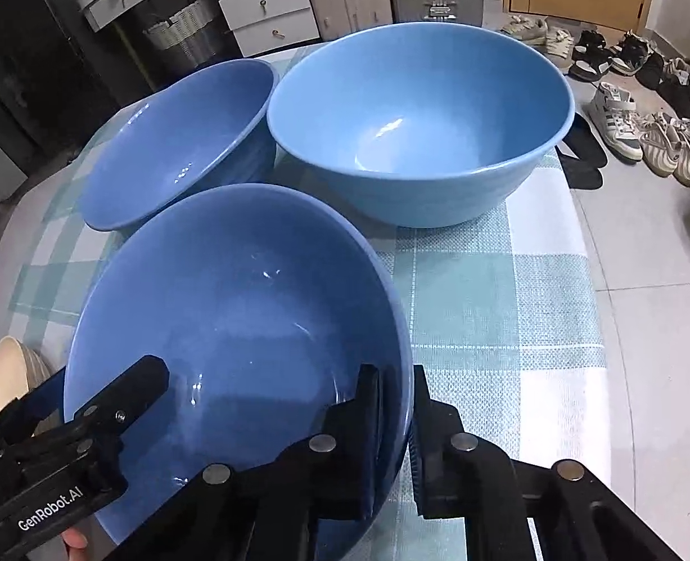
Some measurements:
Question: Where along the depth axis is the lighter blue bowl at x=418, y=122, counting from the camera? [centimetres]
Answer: 24.3 centimetres

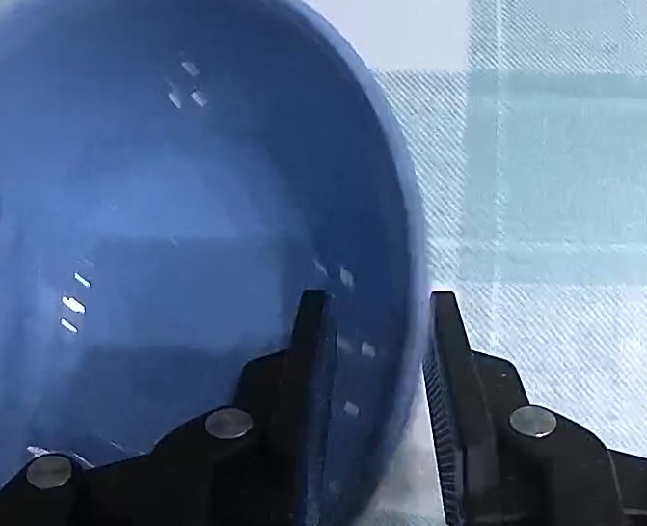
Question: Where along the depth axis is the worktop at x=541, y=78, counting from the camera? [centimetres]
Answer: 19.2 centimetres

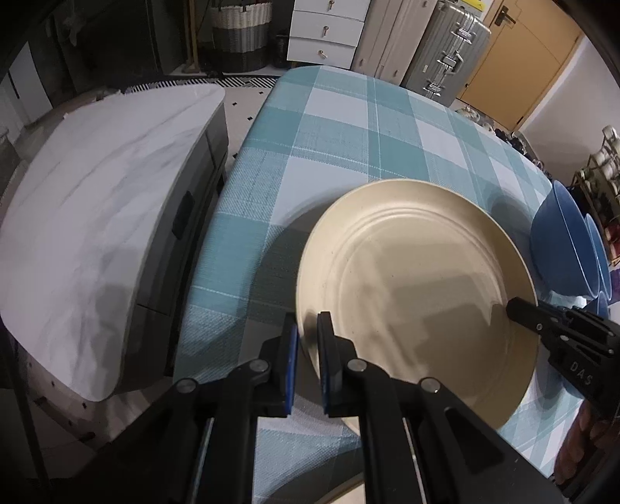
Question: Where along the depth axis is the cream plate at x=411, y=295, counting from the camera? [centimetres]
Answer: 15.4 centimetres

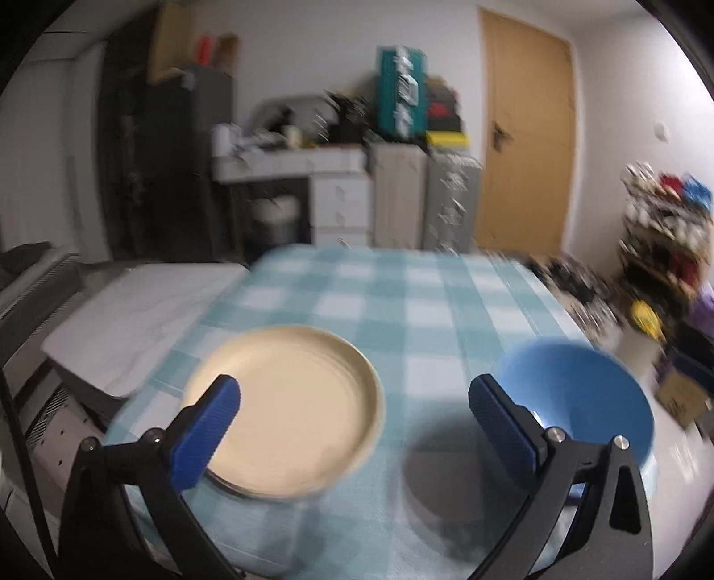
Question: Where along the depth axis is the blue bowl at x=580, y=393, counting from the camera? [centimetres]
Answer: 19.7 centimetres

